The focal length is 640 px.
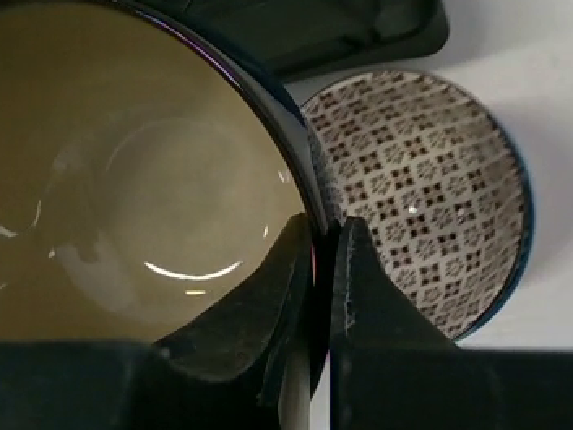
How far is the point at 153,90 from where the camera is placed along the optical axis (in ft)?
0.577

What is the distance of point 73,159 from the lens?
0.190 m

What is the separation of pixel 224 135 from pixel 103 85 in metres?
0.035

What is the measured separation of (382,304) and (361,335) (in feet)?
0.041

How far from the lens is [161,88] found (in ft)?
0.574

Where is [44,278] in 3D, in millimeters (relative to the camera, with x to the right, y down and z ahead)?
(-70, 18, 196)

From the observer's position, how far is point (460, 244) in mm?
292

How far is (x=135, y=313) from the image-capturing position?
20.0cm

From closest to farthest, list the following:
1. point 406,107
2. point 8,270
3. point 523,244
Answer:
point 8,270, point 523,244, point 406,107

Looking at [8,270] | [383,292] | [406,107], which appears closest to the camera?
[383,292]

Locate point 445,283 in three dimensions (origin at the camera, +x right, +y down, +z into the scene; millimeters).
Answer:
(72, 31, 288)

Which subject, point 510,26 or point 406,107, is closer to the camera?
point 406,107

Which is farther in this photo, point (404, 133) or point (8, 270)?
point (404, 133)

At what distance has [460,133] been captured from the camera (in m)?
0.277

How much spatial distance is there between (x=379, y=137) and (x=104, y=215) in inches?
5.81

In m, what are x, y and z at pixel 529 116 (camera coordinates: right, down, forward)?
(0.121, -0.049, 0.303)

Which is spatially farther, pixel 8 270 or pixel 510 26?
pixel 510 26

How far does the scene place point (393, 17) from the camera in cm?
30.1

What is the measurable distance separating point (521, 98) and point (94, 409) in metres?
0.307

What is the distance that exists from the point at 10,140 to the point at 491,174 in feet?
0.603

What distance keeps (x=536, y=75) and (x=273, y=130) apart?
22.3cm

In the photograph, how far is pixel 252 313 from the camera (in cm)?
9.1

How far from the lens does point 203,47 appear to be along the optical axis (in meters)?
0.127
